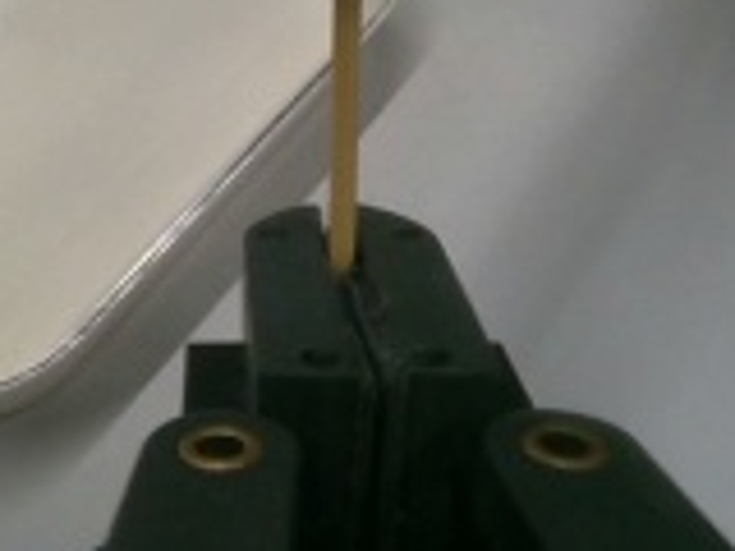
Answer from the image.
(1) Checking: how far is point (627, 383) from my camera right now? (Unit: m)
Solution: 0.172
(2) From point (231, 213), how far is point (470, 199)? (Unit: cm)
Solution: 4.6
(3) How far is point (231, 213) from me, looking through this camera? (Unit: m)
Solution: 0.188
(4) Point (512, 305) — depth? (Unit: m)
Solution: 0.180
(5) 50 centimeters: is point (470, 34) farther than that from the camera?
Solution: No
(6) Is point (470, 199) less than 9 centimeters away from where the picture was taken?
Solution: No
